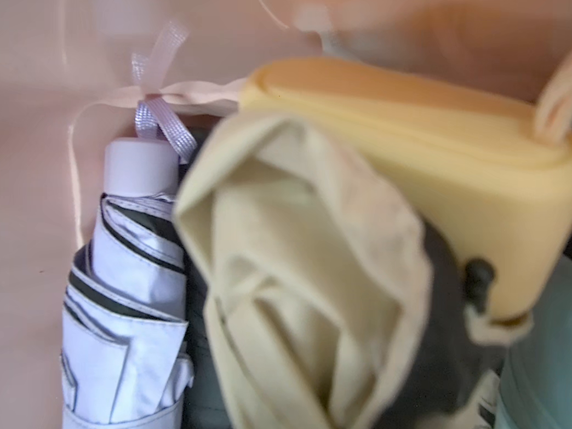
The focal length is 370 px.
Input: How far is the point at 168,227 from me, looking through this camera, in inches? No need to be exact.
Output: It's about 6 in away.
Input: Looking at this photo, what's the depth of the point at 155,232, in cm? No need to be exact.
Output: The depth is 16 cm.
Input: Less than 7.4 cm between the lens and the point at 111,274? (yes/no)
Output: no
